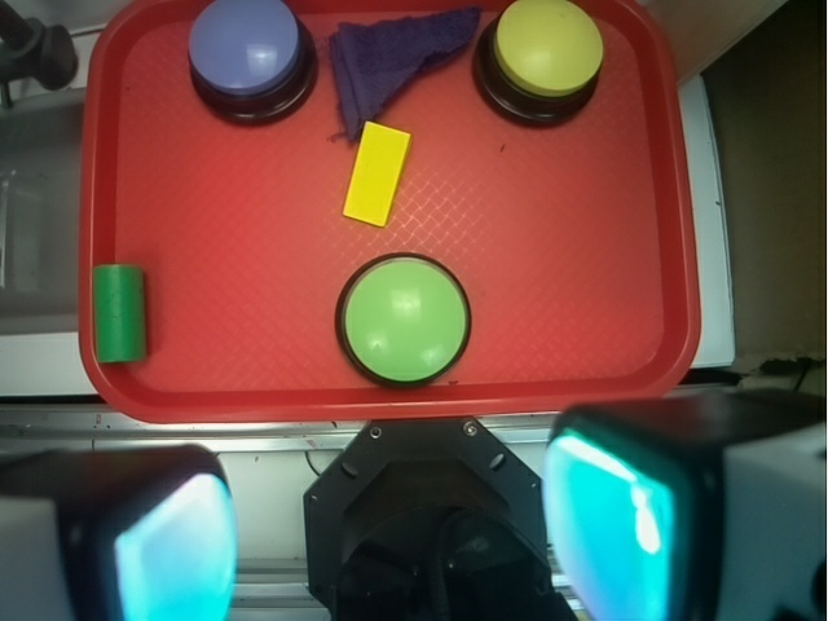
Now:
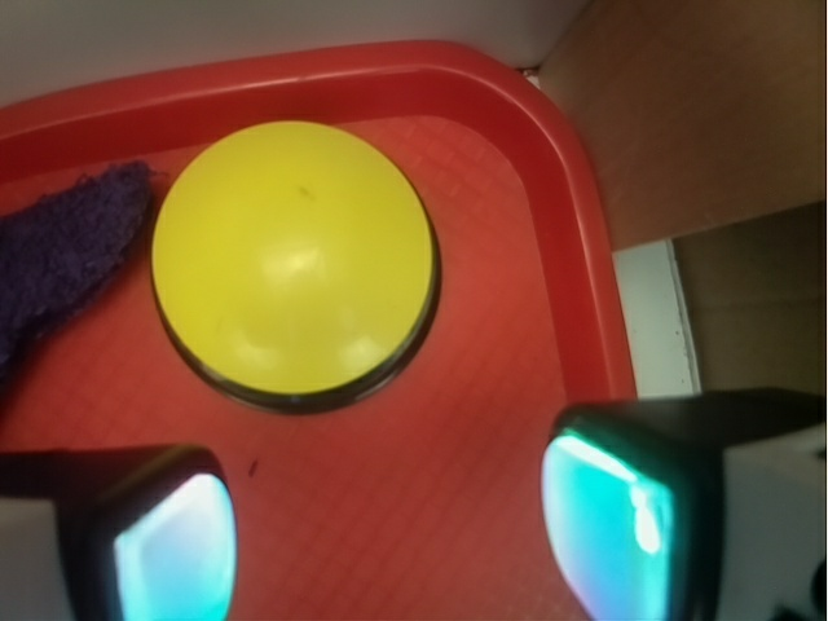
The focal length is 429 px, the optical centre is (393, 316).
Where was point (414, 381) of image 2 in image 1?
[577, 127]
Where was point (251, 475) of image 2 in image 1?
[501, 151]
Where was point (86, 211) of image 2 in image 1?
[456, 21]
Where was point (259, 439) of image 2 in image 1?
[506, 135]
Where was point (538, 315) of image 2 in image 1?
[637, 111]
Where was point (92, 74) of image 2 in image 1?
out of view
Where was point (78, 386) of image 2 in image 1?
[431, 96]
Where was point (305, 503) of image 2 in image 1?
[522, 168]
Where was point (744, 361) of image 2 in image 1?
[736, 141]
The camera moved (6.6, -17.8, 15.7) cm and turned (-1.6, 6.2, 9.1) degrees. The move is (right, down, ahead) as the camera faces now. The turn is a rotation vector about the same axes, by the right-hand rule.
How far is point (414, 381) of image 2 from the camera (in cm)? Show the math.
In image 1: (577, 127)
Lens distortion: small
Without the rotation = (577, 127) rotated by (1.6, -6.2, -9.1) degrees = (495, 97)
Shift in y = 97 − 381 = -284 px
Pixels from centre = 97 − 316 = -219 px
Depth = (focal length × move down − pixels from centre × move ahead) ÷ shift = (429 × (-17.8) − (-219) × 15.7) ÷ (-284) = (-7636.2 − (-3438.3)) ÷ (-284) = -4197.9 ÷ (-284) = 14.8 cm
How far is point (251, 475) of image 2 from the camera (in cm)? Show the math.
In image 1: (501, 151)
Lens distortion: small
Without the rotation = (501, 151) rotated by (1.6, -6.2, -9.1) degrees = (426, 129)
Shift in y = 129 − 475 = -346 px
Pixels from centre = 129 − 316 = -187 px
Depth = (focal length × move down − pixels from centre × move ahead) ÷ shift = (429 × (-17.8) − (-187) × 15.7) ÷ (-346) = (-7636.2 − (-2935.9)) ÷ (-346) = -4700.3 ÷ (-346) = 13.6 cm
